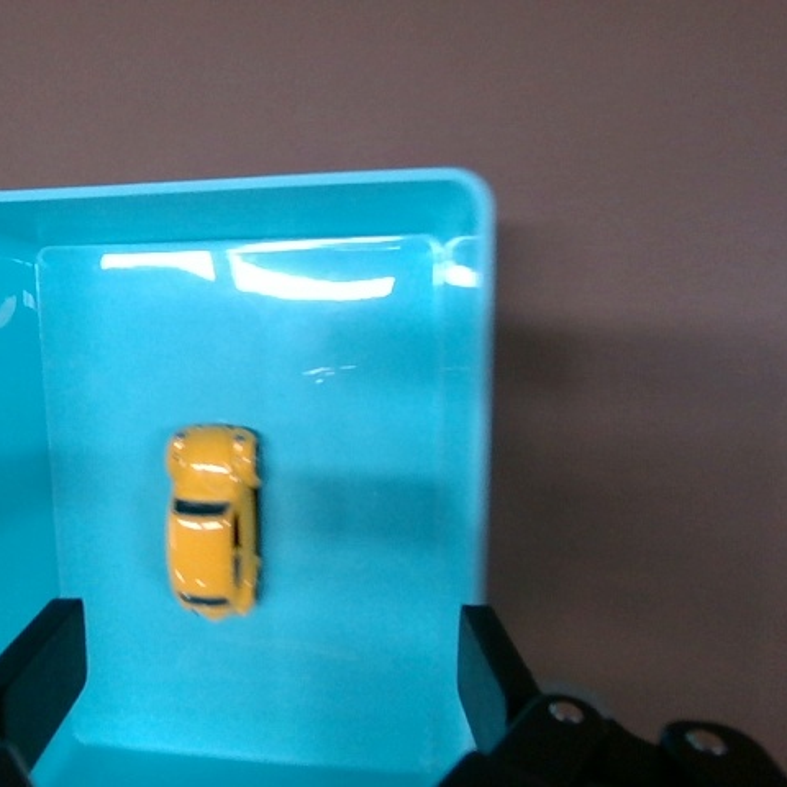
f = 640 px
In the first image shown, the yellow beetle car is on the left.
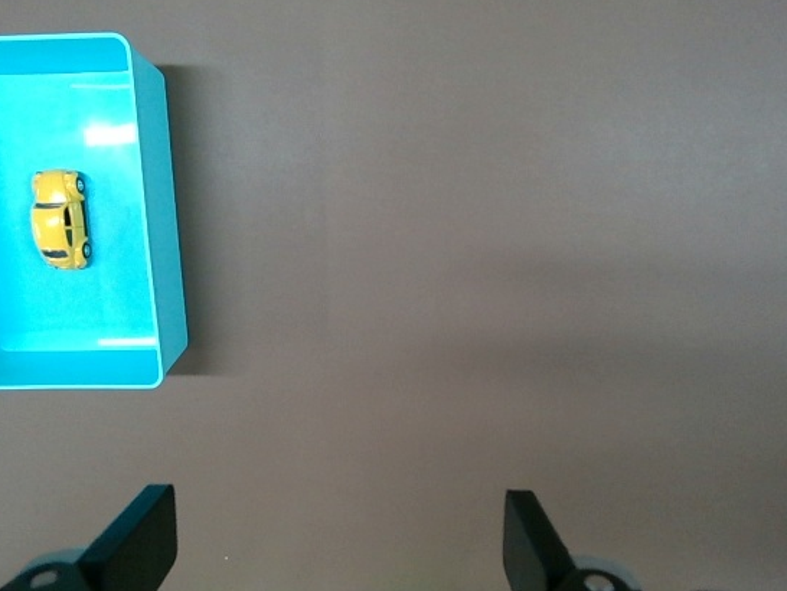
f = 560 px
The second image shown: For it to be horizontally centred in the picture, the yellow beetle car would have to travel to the right.
